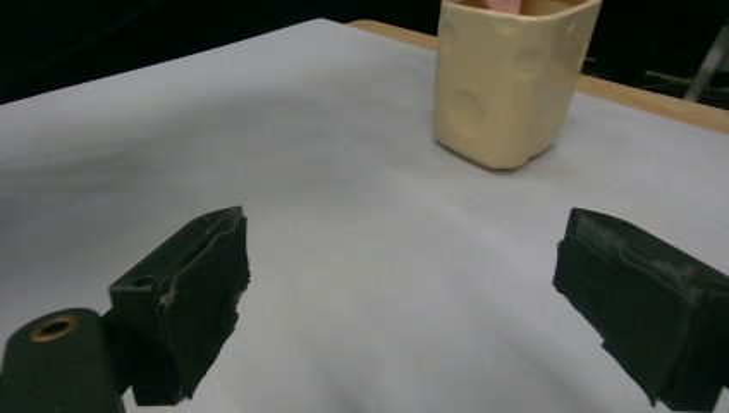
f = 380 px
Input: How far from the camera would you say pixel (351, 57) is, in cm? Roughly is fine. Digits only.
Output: 48
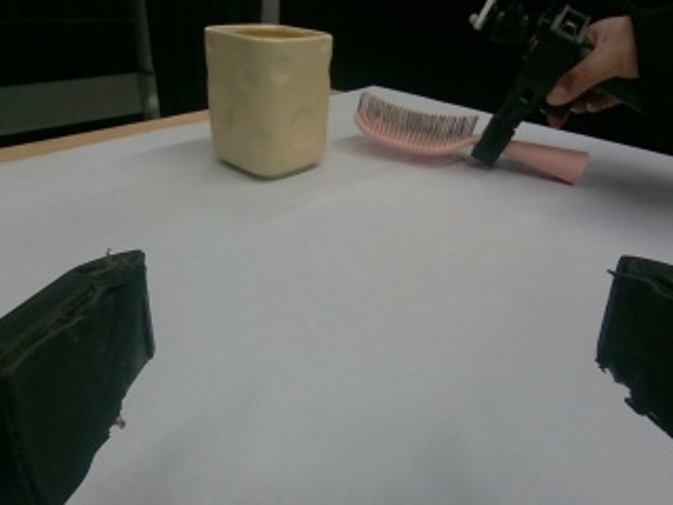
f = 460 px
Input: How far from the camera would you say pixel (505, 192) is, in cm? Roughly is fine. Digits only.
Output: 40
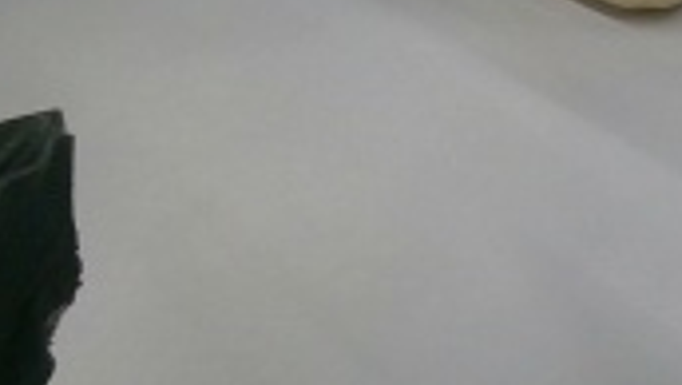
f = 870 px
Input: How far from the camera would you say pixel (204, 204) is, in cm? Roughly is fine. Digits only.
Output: 23
